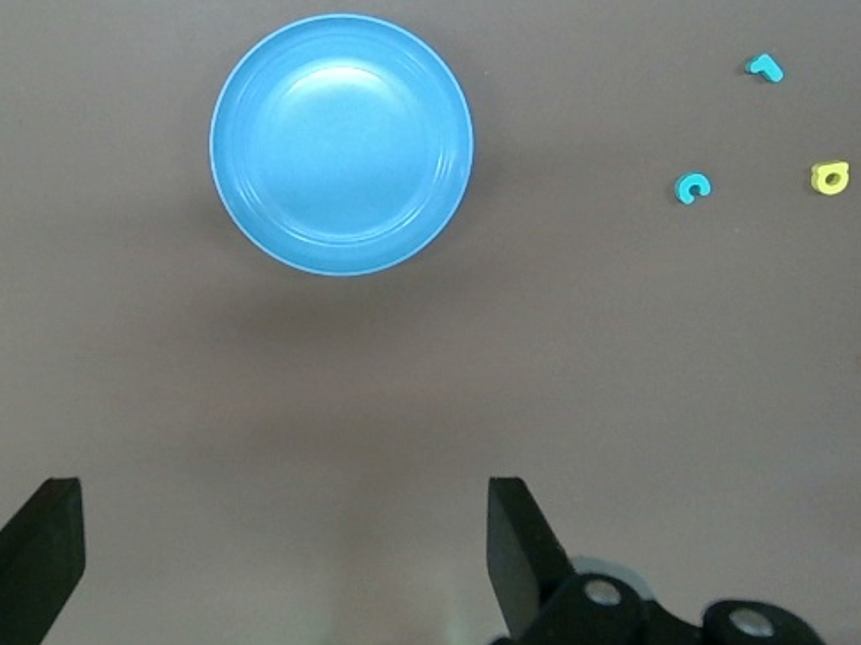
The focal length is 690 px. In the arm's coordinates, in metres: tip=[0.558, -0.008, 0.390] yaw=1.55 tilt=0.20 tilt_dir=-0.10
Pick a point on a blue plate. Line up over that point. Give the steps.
Blue plate: pixel (343, 139)
Where the gripper would land: (324, 171)
Error right in the picture ≈ 0.015 m
Error up in the picture ≈ 0.024 m
Picture right, in the arm's axes = (cos(yaw), sin(yaw)) = (cos(1.55), sin(1.55)) = (0.021, 1.000)
Picture up, in the arm's axes = (-sin(yaw), cos(yaw)) = (-1.000, 0.021)
Move = error right × picture right + error up × picture up = 0.015 × (0.021, 1.000) + 0.024 × (-1.000, 0.021) = (-0.024, 0.016) m
Goal = tip + move = (0.558, -0.008) + (-0.024, 0.016) = (0.534, 0.008) m
Length of the move = √((-0.024)² + 0.016²) = 0.029 m
Already lined up (within 0.02 m)? 0.029 ≥ 0.02, so no
